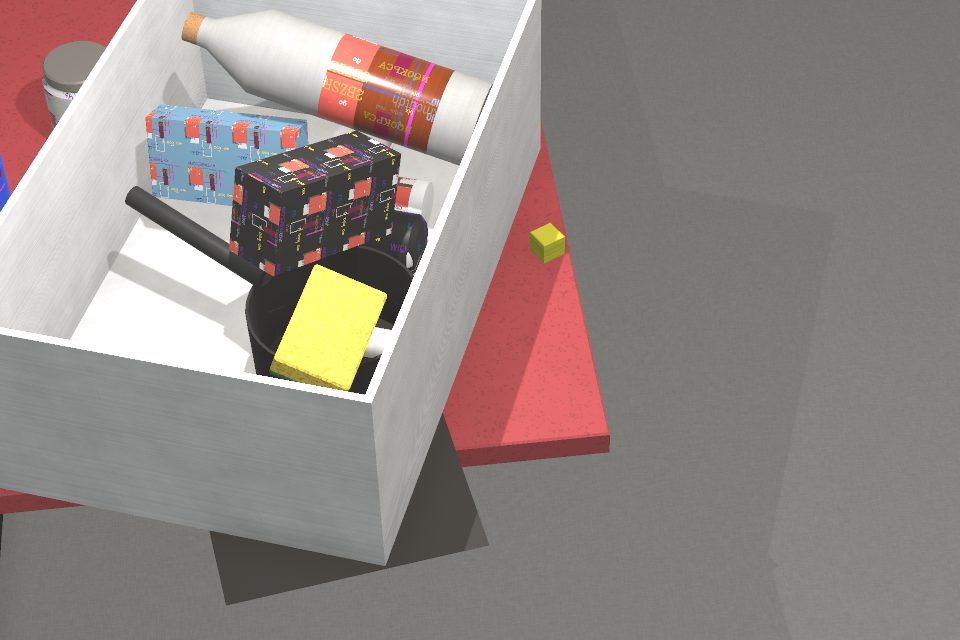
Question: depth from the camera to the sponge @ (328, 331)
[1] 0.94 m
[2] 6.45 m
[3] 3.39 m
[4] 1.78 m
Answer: 4

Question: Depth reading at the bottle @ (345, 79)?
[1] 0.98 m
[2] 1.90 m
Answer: 2

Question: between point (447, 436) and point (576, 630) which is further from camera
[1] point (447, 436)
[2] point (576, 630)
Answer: 2

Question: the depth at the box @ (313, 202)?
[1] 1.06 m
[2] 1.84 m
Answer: 2

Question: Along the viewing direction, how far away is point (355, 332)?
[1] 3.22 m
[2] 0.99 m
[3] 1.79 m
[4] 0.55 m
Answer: 3

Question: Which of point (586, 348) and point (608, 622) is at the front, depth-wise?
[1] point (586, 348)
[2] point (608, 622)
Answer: 1

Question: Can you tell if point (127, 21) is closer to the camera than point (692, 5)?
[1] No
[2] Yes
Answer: 2

